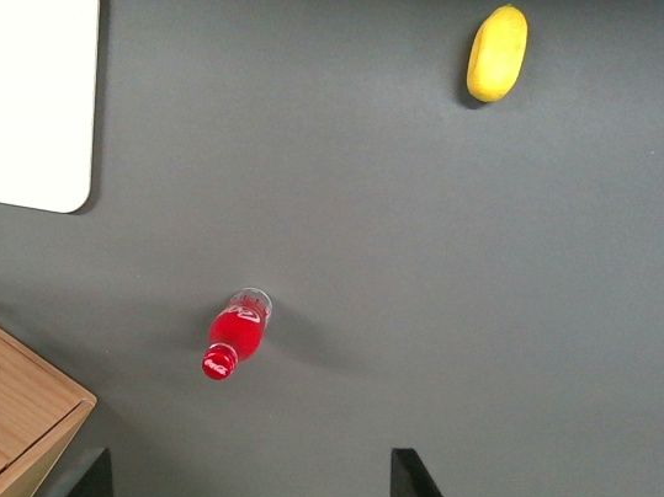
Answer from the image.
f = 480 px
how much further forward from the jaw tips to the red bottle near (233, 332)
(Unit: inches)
12.1 inches along the approach axis.
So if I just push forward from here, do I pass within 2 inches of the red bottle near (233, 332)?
yes
